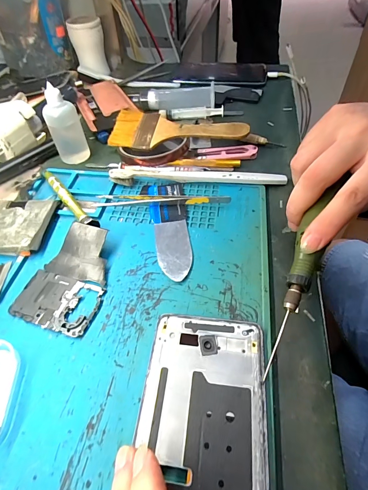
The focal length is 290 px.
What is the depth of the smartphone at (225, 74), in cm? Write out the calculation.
Edge pixels: (174, 72), (266, 75)
Real size parallel to the image plane ≈ 15.6 cm
Apparent size = √((266 − 174)² + (75 − 72)²) = 92 px
Distance from the camera = focal length × real size / apparent size = 290 × 15.6 / 92 = 49.2 cm
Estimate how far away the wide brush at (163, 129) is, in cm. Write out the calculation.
Edge pixels: (115, 123), (247, 135)
Real size parallel to the image plane ≈ 16.0 cm
Apparent size = √((247 − 115)² + (135 − 123)²) = 133 px
Distance from the camera = focal length × real size / apparent size = 290 × 16.0 / 133 = 34.9 cm
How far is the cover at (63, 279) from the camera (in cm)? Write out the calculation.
Edge pixels: (106, 229), (41, 328)
Real size parallel to the image plane ≈ 9.5 cm
Apparent size = √((106 − 41)² + (328 − 229)²) = 118 px
Distance from the camera = focal length × real size / apparent size = 290 × 9.5 / 118 = 23.3 cm
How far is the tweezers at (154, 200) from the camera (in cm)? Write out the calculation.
Edge pixels: (78, 202), (229, 197)
Real size parallel to the image plane ≈ 14.9 cm
Apparent size = √((229 − 78)² + (202 − 197)²) = 151 px
Distance from the camera = focal length × real size / apparent size = 290 × 14.9 / 151 = 28.6 cm
